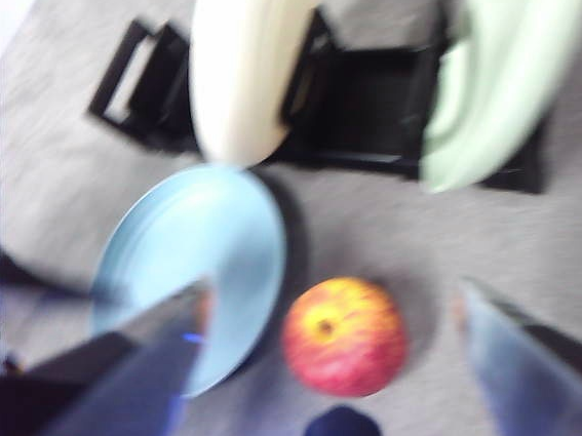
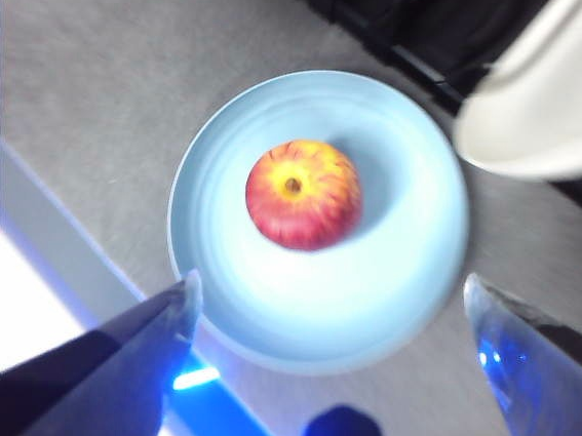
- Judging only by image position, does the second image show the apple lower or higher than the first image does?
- higher
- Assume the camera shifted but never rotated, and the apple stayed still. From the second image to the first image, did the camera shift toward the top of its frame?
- yes
